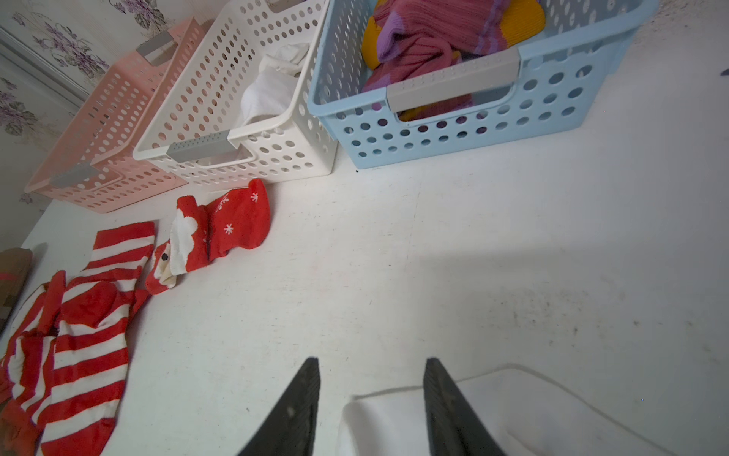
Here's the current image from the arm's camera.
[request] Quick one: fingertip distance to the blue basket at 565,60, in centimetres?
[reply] 19.4 centimeters
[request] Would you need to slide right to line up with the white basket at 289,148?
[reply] Nope
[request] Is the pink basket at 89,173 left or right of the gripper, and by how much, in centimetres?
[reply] Left: 34.7 centimeters
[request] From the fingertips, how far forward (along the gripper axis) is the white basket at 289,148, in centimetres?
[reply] 17.7 centimeters
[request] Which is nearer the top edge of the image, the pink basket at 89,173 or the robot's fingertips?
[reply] The pink basket at 89,173
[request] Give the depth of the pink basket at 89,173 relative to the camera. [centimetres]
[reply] 31.6 centimeters
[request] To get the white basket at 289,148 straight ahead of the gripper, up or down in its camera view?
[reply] Up
